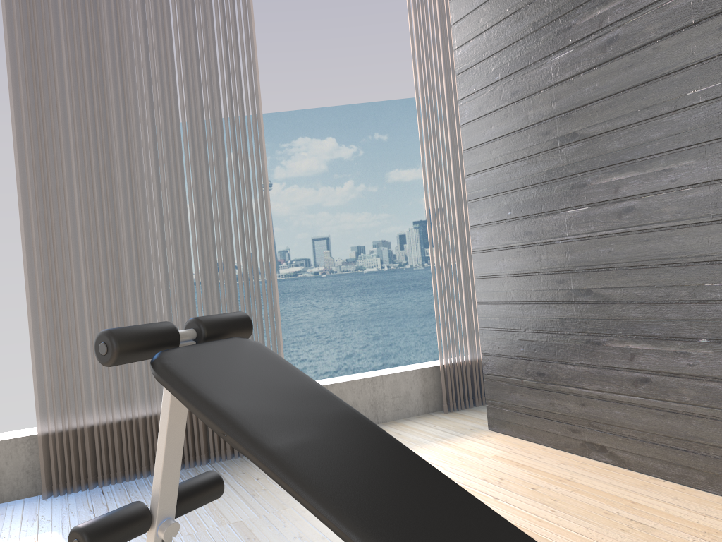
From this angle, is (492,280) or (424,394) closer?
(492,280)

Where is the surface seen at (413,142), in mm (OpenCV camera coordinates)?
(2711, -6642, 32274)

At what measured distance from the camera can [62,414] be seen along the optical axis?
2.67 meters

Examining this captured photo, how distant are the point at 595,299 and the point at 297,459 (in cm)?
163

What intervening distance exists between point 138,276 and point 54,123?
749 mm

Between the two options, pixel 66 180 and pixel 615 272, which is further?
pixel 66 180

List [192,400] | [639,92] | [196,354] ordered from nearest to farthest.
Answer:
[192,400], [196,354], [639,92]

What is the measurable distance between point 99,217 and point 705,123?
2403 millimetres

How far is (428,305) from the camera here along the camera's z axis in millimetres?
32172

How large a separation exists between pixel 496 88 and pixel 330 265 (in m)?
29.7

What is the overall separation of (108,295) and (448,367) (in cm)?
185

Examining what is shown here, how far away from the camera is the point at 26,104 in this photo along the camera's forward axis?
8.83 ft

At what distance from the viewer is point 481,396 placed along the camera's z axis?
12.1ft

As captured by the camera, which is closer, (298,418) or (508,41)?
(298,418)

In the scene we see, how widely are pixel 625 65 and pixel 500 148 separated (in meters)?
0.72

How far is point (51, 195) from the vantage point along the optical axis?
2.70 meters

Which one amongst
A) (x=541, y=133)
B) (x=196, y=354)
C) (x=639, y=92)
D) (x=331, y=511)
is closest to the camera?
(x=331, y=511)

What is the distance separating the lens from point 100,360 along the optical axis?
4.46 ft

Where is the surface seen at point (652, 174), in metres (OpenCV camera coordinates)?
(1.01, -0.33, 2.16)

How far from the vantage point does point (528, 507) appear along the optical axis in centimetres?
208

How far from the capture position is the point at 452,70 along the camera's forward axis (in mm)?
3691

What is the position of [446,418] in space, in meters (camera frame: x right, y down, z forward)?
(0.47, 0.81, 3.43)

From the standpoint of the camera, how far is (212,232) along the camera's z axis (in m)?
3.02
